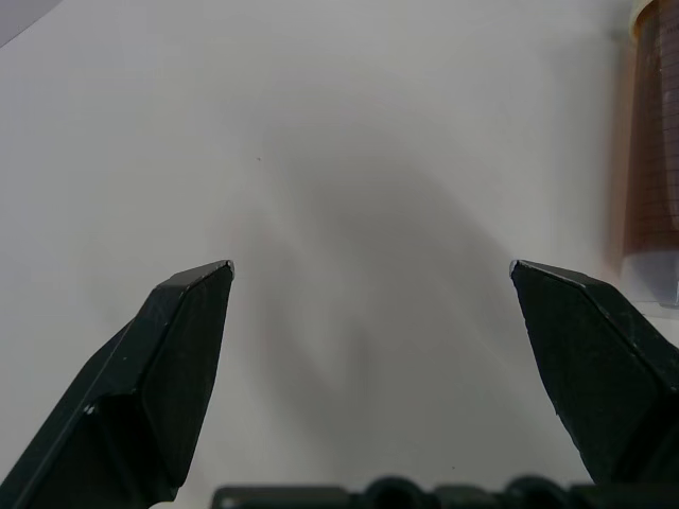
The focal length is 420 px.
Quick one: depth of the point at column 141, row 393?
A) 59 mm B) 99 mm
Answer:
A
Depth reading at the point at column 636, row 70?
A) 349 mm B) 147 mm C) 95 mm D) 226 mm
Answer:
B
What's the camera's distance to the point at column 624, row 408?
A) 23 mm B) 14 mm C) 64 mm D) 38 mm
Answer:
C
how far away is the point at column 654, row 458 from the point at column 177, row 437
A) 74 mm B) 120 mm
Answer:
A
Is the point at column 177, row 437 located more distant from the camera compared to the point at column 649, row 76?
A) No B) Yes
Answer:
A
